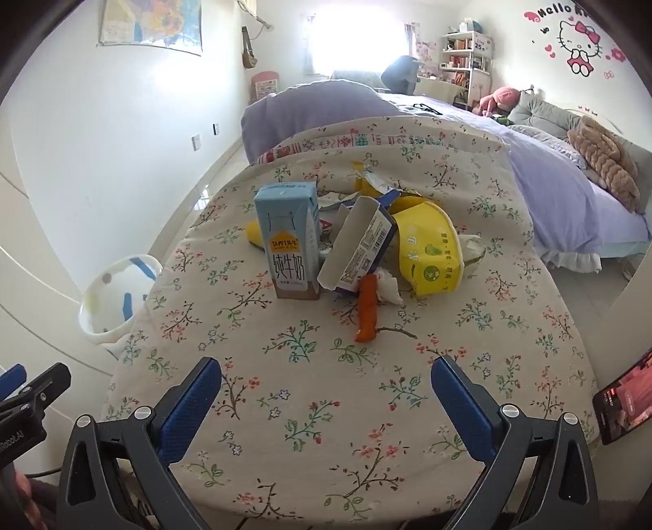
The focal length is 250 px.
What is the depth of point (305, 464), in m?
0.157
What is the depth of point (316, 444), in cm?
16.9
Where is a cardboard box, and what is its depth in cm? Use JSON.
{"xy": [286, 206], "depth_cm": 19.3}
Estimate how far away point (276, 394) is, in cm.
19.9
